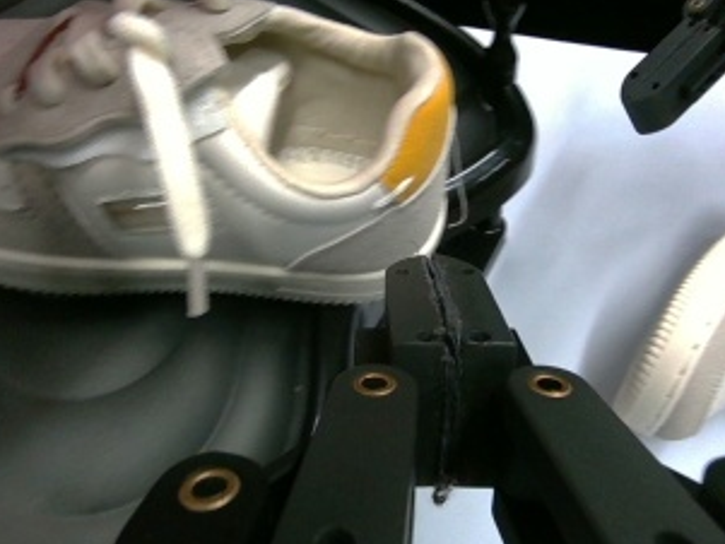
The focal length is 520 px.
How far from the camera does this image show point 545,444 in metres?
0.060

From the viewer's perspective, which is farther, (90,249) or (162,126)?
(90,249)

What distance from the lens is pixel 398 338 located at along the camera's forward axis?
80 mm

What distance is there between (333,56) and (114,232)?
7.5 cm

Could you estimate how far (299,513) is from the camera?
51 mm

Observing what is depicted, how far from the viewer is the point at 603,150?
0.362m

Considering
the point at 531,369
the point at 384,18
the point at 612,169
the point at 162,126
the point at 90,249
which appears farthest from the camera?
the point at 612,169

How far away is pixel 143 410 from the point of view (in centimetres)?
14.8

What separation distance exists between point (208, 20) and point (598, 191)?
29.1 centimetres

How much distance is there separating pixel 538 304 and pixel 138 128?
9.27 inches

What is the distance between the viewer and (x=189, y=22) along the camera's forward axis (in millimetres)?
116

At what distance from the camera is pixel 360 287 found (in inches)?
5.41

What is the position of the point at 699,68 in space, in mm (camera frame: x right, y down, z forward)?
(127, -77, 190)

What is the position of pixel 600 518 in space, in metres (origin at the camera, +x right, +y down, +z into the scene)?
(0.023, 0.023, 0.049)

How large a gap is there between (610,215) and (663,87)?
0.467 feet

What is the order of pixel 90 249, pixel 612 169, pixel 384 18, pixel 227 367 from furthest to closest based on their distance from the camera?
pixel 612 169 → pixel 384 18 → pixel 227 367 → pixel 90 249

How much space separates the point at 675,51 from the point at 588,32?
0.331 meters

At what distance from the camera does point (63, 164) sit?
11.2cm

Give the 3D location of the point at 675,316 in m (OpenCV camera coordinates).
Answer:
(0.120, 0.017, 0.195)

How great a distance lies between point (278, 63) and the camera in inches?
5.60

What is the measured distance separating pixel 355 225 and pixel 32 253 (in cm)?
7.6

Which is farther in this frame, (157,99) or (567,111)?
(567,111)

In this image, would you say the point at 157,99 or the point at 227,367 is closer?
the point at 157,99
